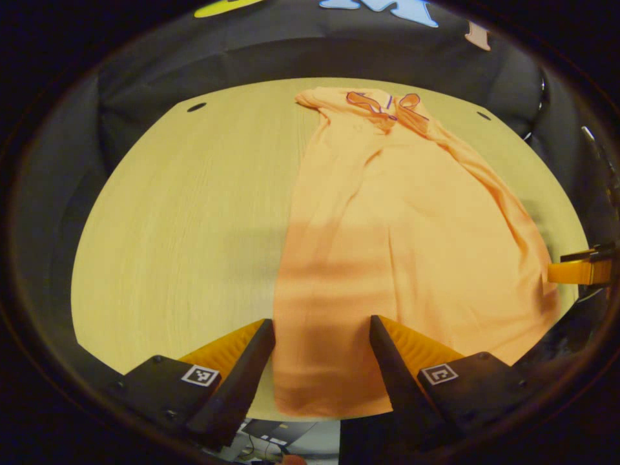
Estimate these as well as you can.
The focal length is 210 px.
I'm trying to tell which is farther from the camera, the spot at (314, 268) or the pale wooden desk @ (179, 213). The pale wooden desk @ (179, 213).
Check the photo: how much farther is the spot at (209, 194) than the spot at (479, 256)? 69 millimeters.
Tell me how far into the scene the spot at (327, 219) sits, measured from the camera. 192 millimeters.
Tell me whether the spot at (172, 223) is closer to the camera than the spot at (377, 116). Yes.
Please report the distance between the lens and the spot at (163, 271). 178 millimeters.
